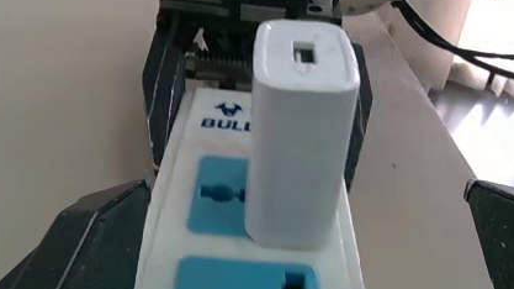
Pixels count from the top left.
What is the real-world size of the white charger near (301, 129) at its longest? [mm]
58mm

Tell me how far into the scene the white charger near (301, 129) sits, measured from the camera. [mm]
107mm

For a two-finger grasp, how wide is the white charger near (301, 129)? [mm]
22mm

